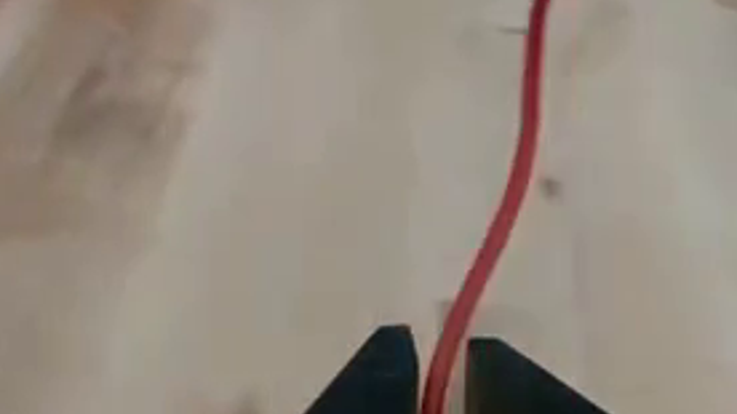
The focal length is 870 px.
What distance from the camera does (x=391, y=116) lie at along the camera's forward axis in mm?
324

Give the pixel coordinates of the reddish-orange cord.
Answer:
(524, 161)

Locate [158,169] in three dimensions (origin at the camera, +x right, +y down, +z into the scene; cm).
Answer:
(-7.0, -1.2, 28.8)

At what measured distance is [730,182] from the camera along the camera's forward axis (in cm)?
32.2

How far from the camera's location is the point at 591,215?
30.1 centimetres

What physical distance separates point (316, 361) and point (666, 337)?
0.357 feet

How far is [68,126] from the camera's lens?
29.6 cm

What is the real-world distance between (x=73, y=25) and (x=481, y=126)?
0.163m

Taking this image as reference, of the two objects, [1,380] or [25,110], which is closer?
[1,380]

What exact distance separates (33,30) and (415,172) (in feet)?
0.519

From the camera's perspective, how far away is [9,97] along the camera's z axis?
0.303 metres

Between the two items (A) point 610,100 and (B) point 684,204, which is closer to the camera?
(B) point 684,204

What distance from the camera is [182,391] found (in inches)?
9.06

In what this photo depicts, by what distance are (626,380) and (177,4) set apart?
0.229 meters

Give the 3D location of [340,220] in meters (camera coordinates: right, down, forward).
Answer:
(-0.009, 0.004, 0.283)

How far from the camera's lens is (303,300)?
257 mm

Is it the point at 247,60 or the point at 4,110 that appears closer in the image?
the point at 4,110

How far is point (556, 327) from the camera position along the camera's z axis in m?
0.263
